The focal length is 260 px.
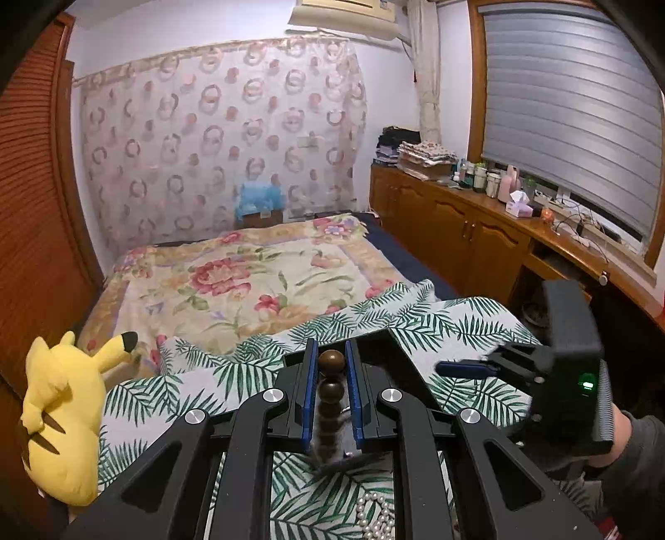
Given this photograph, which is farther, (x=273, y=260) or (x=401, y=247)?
(x=401, y=247)

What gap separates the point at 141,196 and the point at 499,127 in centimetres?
268.2

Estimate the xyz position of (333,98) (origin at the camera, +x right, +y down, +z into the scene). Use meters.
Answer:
(0.008, -1.453, 1.632)

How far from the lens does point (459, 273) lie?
1.464m

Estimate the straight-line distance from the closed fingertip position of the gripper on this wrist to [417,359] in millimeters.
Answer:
240

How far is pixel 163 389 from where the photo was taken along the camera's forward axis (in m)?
0.264

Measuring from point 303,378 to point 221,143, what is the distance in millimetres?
1979

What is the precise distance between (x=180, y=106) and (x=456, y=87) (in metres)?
2.073

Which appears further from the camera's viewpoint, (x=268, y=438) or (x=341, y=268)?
(x=341, y=268)

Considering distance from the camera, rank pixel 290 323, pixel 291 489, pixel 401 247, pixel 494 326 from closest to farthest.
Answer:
1. pixel 291 489
2. pixel 494 326
3. pixel 290 323
4. pixel 401 247

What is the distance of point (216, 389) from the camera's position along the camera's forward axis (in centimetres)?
27.7

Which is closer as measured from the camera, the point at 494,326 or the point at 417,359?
the point at 417,359

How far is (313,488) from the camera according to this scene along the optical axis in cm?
19.1

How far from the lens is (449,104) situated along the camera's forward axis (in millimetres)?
1516

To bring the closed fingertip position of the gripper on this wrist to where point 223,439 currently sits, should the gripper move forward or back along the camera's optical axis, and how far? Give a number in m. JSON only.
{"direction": "back", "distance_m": 0.070}

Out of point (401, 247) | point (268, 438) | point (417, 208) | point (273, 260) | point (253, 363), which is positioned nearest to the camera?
point (268, 438)

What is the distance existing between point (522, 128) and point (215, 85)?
2.143 m

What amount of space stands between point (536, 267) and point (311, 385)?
1.313 meters

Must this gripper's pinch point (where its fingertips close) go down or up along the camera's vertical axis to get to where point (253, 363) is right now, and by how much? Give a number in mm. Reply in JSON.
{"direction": "down", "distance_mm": 72}

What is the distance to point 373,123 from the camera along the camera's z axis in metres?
1.868

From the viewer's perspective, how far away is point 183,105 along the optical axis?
1.260 meters

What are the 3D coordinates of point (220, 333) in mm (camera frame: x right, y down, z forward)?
(-339, 153, 715)

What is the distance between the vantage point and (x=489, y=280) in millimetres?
1245

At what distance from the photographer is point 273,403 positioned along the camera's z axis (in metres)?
0.073

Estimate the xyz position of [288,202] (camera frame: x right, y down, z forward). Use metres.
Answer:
(-0.354, -0.655, 1.994)

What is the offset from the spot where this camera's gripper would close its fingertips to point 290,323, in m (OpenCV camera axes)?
(-0.129, 0.091, 0.647)

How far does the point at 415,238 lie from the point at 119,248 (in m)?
2.393
